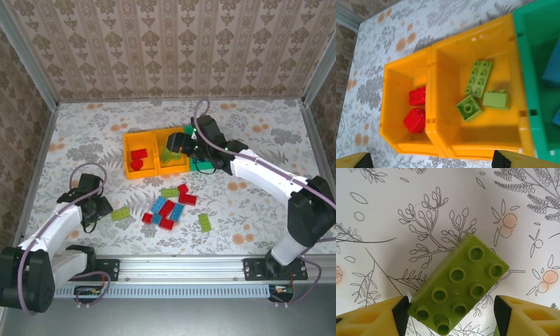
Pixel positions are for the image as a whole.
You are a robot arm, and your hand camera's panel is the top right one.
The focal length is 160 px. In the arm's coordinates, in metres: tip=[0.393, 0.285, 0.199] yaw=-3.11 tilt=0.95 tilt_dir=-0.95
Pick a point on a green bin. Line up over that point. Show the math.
Green bin: pixel (527, 82)
Where the gripper would land: (508, 150)
Offset right in the image ≈ 0.047 m
Offset up in the image ≈ 0.070 m
Image right, in the arm's axes = (cos(yaw), sin(yaw)) = (cos(-3.11), sin(-3.11)) = (-1.000, -0.032)
Image up, in the arm's axes = (-sin(yaw), cos(yaw)) = (0.032, -1.000)
Move = offset right × image right + offset up × image up = 0.047 × (-1.000, -0.032) + 0.070 × (0.032, -1.000) = (-0.045, -0.072) m
New position = tip + move = (0.393, 0.285) + (-0.045, -0.072) = (0.348, 0.213) m
Distance to move = √((-0.045)² + (-0.072)²) = 0.085 m
Lined up already (within 0.02 m)? 0.085 ≥ 0.02, so no
